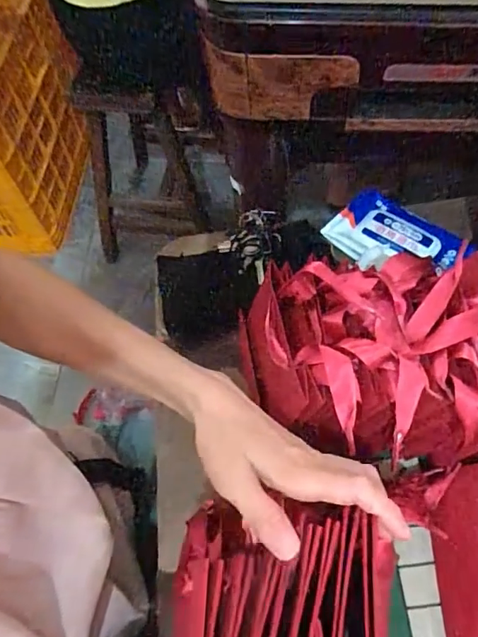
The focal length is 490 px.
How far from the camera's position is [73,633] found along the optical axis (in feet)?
1.158

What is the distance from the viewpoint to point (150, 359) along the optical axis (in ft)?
1.178

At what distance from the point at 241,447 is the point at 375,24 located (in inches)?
14.35

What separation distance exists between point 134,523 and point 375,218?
43.8 centimetres

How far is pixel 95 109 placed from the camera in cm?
108.0

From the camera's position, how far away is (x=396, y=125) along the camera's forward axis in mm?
478

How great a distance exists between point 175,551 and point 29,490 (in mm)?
177

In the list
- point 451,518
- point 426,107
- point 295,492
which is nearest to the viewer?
point 295,492

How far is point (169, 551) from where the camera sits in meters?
0.427

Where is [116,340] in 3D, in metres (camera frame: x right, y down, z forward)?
(-0.088, 0.017, 0.369)

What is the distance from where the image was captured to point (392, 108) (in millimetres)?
463

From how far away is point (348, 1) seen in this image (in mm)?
402

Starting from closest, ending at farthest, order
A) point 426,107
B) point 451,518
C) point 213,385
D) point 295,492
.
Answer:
point 295,492
point 213,385
point 451,518
point 426,107

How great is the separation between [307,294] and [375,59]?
22.4 cm

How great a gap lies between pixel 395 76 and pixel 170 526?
460 mm

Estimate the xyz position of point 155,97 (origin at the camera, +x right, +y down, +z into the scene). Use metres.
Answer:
(-0.158, -0.430, 0.980)

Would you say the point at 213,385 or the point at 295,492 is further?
the point at 213,385

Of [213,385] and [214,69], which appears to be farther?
[214,69]

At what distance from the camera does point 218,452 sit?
0.315 meters

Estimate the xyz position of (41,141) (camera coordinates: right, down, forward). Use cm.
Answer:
(-47.4, -42.8, 125.2)

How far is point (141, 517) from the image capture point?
1.691 feet

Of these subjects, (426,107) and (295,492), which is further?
(426,107)

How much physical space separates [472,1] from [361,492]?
0.402 metres
